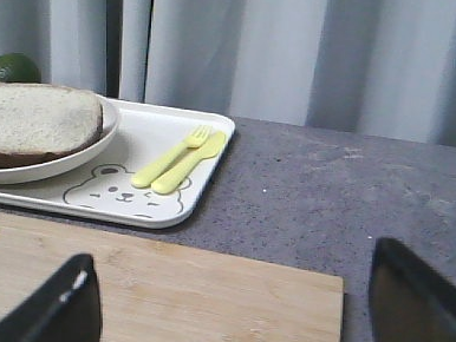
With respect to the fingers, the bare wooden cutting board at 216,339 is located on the left.
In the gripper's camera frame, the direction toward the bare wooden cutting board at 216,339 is down.
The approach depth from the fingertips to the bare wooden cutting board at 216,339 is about 20 centimetres.
